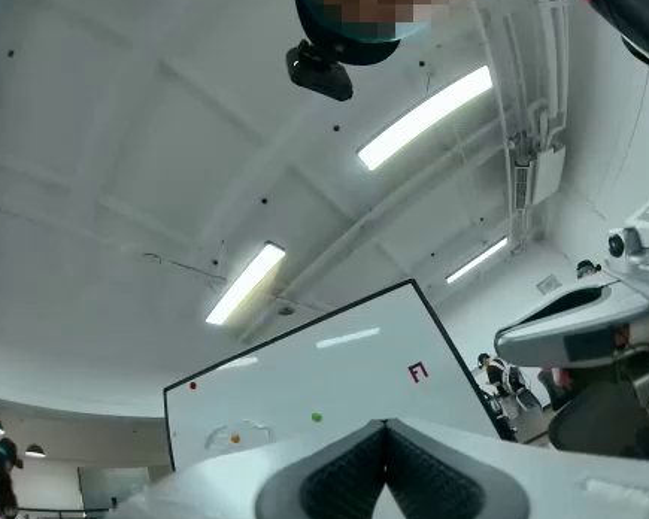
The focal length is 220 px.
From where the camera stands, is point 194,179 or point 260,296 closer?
point 194,179

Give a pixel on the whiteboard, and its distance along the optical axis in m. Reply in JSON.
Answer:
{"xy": [325, 373], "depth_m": 0.697}

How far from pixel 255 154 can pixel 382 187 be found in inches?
58.89

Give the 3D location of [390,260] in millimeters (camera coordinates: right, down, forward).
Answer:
(1040, -5, 3515)

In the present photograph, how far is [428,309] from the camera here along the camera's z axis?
0.72 meters

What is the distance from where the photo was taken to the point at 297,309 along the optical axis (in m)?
3.56

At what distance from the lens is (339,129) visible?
2.26 meters

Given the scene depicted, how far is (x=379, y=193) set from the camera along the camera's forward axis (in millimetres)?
2829

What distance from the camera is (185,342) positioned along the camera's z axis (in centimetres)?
342.7

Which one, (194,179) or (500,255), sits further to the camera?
(500,255)

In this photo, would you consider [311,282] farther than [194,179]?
Yes

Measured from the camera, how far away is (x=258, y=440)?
2.026ft

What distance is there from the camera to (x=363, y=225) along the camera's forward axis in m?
2.88

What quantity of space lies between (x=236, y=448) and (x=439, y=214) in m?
3.38

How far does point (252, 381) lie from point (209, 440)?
29.8cm

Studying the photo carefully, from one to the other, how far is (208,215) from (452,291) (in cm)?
451.6

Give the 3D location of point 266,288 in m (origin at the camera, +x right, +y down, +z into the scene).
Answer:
(-0.923, 0.441, 3.585)

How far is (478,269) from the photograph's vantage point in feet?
12.70
